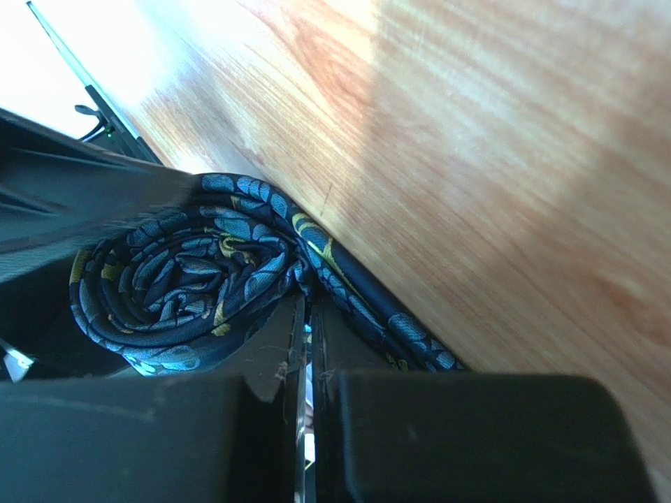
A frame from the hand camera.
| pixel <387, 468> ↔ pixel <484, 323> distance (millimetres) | 52 |
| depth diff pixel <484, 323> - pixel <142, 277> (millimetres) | -61 |
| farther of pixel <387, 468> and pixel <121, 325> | pixel <121, 325> |
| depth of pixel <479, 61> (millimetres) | 45 |
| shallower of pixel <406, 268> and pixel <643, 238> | pixel <643, 238> |
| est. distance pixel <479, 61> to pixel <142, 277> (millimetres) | 124 |
